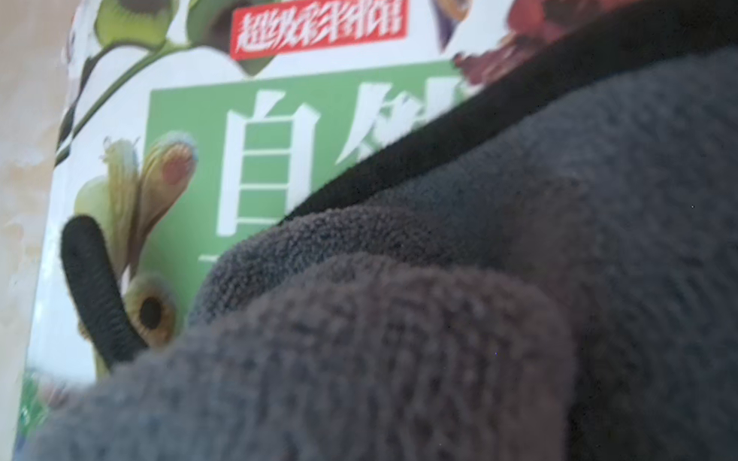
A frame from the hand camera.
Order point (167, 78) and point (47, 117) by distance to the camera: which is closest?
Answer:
point (167, 78)
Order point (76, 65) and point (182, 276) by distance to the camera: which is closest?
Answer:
point (182, 276)
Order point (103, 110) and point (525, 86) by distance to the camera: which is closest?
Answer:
point (525, 86)
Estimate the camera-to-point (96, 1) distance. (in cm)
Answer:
14.7
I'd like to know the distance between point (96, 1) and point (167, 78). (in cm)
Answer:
4.1
